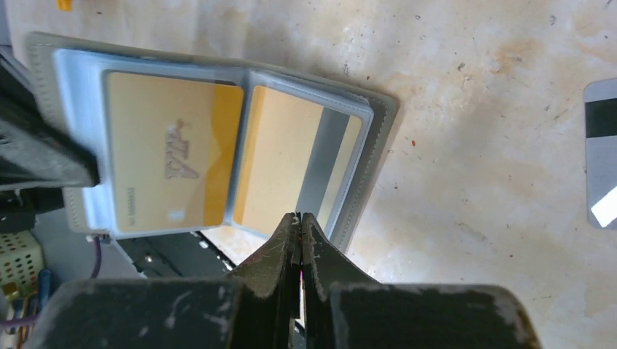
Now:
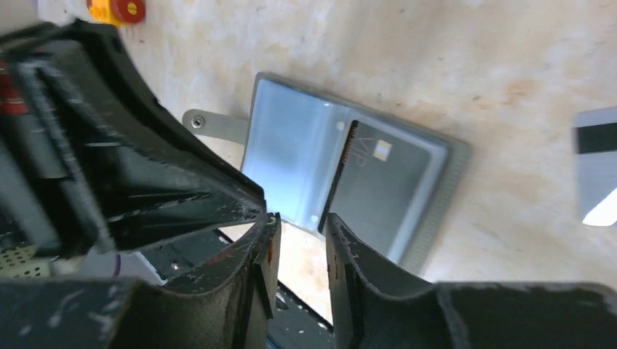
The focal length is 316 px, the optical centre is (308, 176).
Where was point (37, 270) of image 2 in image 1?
[28, 257]
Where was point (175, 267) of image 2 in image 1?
[149, 259]
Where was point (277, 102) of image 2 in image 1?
hidden
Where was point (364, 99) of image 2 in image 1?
[330, 72]
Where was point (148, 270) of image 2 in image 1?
[126, 262]
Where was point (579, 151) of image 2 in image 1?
[589, 133]
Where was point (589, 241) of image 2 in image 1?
[598, 247]
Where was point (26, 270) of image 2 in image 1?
[18, 256]
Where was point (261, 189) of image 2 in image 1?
moved
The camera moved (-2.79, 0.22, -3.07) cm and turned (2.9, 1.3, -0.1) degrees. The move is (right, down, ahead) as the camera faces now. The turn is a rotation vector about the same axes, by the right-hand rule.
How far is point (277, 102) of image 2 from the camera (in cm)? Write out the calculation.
Same point in image 1: hidden, so can't triangulate
Estimated depth ≈ 22.2 cm
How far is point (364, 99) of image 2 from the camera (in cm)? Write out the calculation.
Same point in image 1: (330, 72)
Lens distortion: small
With the camera's turn undone = (330, 72) rotated by (-2.9, -1.3, 0.1) degrees = (323, 90)
Disparity in x = 323 − 364 = -41 px
Pixels from centre = 323 − 308 = 15 px
Depth = (focal length × move right − pixels from centre × move ahead) / disparity = (316 × (-2.79) − 15 × (-3.07)) / (-41) = (-881.64 − (-46.05)) / (-41) = -835.59 / (-41) = 20.4 cm
